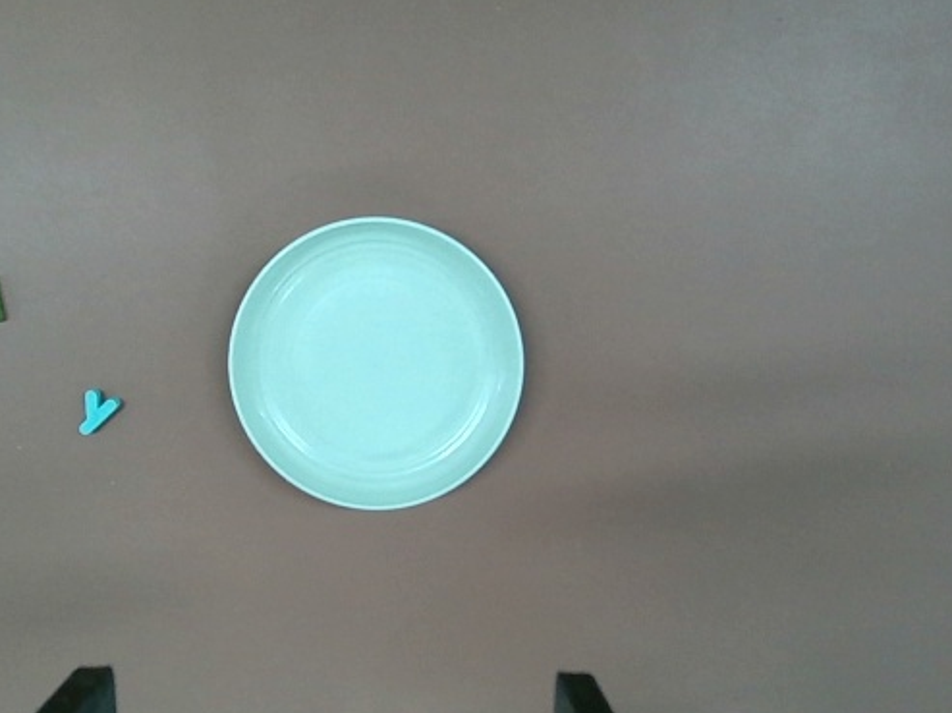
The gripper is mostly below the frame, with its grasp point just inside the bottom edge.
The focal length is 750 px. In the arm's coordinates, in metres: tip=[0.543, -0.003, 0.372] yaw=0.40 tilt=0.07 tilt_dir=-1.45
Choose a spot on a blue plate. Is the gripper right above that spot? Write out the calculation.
Blue plate: at (375, 356)
Going straight down, the gripper lands at: (381, 402)
Offset right in the picture ~ -0.003 m
Offset up in the picture ~ 0.033 m
Picture right, in the arm's axes = (cos(yaw), sin(yaw)) = (cos(0.40), sin(0.40)) = (0.921, 0.389)
Picture up, in the arm's axes = (-sin(yaw), cos(yaw)) = (-0.389, 0.921)
Move = offset right * picture right + offset up * picture up = -0.003 * (0.921, 0.389) + 0.033 * (-0.389, 0.921) = (-0.016, 0.029) m
Goal = tip + move = (0.543, -0.003) + (-0.016, 0.029) = (0.527, 0.026) m
Length of the move = sqrt((-0.016)**2 + 0.029**2) = 0.033 m
Lined up (within 0.02 m)? 0.033 >= 0.02, so no
